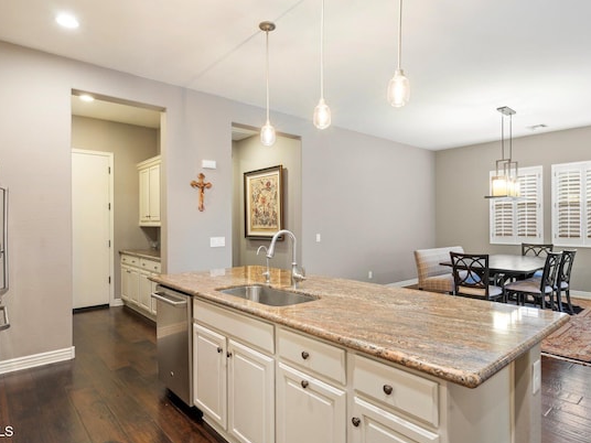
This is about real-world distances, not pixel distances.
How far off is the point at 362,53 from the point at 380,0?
31.6 inches

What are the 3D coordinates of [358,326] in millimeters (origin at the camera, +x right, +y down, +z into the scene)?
(255, 426, 1489)

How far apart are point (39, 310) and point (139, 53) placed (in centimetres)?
247

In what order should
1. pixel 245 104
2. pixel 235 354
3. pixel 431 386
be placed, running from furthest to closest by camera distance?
1. pixel 245 104
2. pixel 235 354
3. pixel 431 386

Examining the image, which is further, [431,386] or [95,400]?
[95,400]

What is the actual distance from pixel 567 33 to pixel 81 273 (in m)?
6.22

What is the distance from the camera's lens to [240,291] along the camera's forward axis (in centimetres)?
248

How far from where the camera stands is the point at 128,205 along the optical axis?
5749mm

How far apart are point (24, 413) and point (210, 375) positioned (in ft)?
4.49

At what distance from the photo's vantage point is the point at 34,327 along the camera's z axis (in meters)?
3.17

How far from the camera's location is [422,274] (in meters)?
5.20

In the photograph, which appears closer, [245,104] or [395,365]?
[395,365]

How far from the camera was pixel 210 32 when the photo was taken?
115 inches

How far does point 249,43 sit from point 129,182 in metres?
3.60

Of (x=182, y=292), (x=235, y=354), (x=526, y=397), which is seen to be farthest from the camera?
(x=182, y=292)

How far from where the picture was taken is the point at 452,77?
392cm

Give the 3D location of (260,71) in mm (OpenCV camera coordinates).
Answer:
(-355, -1529, 3683)

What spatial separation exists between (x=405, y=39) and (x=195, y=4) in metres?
1.70

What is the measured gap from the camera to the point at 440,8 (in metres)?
2.64

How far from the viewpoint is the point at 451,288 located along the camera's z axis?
491 cm

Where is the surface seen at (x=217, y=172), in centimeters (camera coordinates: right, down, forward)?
(-93, -59, 434)

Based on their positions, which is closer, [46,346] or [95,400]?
[95,400]

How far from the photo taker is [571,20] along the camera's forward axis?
282 centimetres
